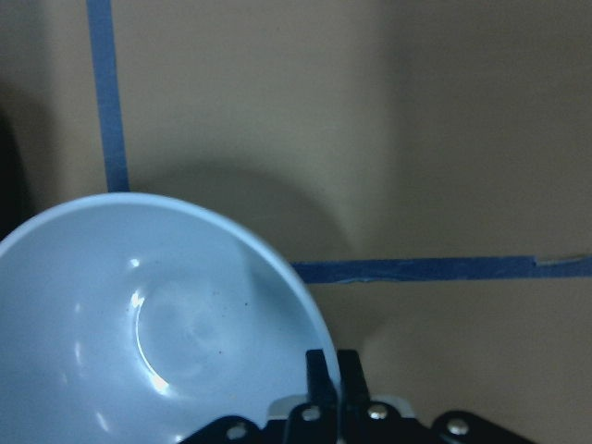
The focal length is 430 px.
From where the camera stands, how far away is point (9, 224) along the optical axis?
0.206 metres

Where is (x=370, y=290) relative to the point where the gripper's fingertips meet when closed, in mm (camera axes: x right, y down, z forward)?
(20, -27, 32)

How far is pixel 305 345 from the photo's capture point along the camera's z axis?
0.173 m

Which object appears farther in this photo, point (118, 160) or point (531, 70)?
point (118, 160)

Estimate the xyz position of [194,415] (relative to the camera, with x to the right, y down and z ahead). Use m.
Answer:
(-0.049, 0.090, 0.197)

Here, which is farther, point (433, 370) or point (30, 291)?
point (433, 370)

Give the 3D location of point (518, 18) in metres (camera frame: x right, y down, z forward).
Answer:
(0.089, -0.082, 0.173)

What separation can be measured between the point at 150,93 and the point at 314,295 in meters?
0.117

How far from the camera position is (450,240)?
186mm

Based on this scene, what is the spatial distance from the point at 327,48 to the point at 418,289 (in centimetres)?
11.2

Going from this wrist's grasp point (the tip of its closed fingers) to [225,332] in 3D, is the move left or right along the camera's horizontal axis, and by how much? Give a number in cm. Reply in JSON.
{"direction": "left", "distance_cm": 4.6}

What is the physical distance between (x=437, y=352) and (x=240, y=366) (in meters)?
0.089

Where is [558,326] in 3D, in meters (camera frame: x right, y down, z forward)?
(0.113, 0.046, 0.187)

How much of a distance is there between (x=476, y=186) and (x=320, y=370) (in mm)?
103

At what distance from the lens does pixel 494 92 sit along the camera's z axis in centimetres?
17.7

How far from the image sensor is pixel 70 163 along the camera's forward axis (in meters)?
0.199

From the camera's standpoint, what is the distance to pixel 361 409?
0.389ft

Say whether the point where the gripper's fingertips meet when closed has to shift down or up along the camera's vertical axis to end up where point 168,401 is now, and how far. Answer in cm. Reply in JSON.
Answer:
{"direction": "down", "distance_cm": 2.5}

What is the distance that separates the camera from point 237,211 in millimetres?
195

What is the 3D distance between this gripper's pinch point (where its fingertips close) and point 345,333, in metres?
0.039

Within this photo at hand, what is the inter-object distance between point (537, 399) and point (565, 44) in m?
0.153

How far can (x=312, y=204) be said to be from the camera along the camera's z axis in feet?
0.624

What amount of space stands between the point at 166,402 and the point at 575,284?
19.0cm

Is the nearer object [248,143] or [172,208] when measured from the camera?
[172,208]

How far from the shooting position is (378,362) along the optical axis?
198 millimetres
